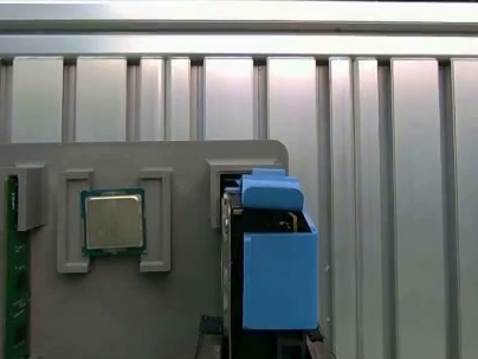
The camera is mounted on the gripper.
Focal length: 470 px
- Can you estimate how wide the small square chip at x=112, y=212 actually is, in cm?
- 3.4 cm
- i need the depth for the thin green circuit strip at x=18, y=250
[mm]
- 258 mm
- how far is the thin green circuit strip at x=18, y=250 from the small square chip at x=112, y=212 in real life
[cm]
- 5.5 cm
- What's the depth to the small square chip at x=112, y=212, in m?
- 0.265 m
